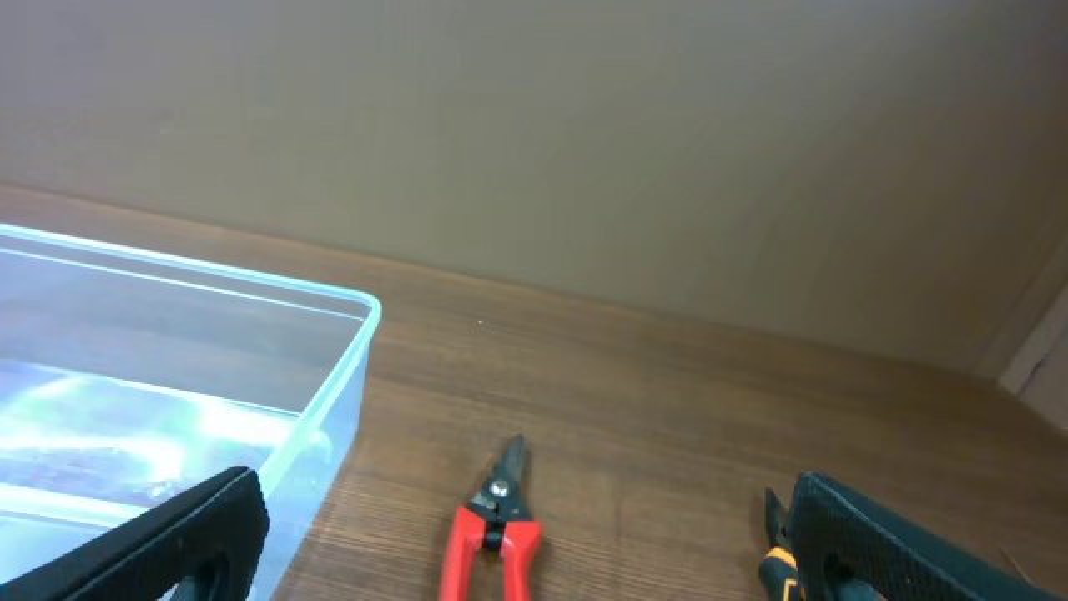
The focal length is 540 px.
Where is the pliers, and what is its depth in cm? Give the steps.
Location: (494, 525)
Edges: (455, 513), (541, 529)
Apparent size = √((541 − 455)² + (529 − 513)²) = 87 px
Actual size ≈ 4.9 cm
Depth = focal length × actual size / apparent size = 540 × 4.9 / 87 = 30.4 cm
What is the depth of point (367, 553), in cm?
28.7
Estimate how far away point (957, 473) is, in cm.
45.2
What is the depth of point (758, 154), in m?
0.56
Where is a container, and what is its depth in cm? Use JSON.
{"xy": [184, 361], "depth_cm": 36.0}
